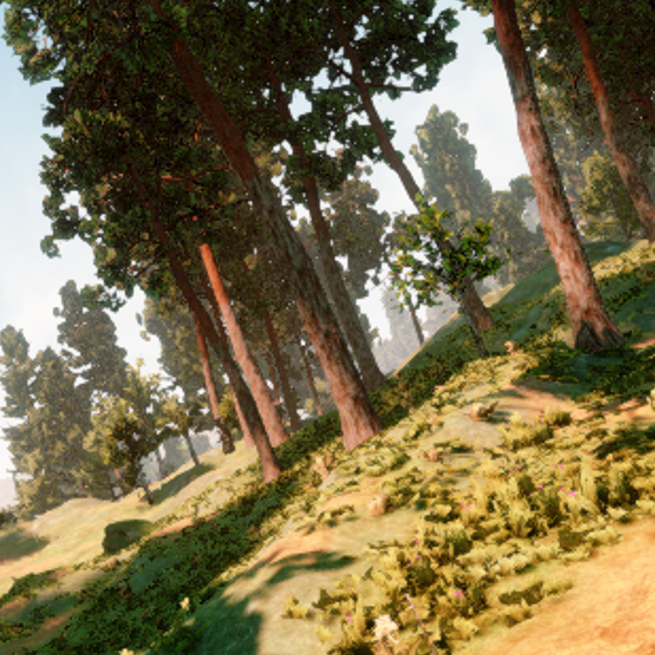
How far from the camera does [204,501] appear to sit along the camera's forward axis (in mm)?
27843

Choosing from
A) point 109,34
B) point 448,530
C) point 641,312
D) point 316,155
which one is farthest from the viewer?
point 316,155

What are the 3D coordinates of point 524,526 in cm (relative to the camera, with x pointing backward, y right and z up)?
(-706, 192, -203)

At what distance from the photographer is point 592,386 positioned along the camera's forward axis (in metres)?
14.0

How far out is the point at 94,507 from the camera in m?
52.7

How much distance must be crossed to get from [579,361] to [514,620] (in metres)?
11.8

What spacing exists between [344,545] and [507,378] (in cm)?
962

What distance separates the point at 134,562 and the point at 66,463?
57342 mm

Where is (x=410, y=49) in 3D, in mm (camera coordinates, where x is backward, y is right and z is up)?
(-38686, 4042, 14716)

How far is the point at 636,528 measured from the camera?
651 centimetres

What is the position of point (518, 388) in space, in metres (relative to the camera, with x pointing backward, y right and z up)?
(-12.93, 3.34, -1.17)

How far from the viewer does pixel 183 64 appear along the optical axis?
2542cm

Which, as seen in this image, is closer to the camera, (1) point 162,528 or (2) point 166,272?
(2) point 166,272

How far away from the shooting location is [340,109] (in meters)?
42.2

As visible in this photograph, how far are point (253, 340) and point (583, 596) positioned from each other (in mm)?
66974

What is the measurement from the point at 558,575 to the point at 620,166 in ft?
138

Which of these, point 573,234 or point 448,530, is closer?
point 448,530

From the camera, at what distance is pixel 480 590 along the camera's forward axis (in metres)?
6.22

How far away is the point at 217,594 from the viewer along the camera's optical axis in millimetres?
7829

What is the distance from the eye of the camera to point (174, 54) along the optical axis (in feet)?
84.0

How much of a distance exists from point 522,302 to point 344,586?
107ft

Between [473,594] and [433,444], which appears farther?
[433,444]

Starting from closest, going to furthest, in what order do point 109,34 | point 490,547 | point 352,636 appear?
point 352,636, point 490,547, point 109,34
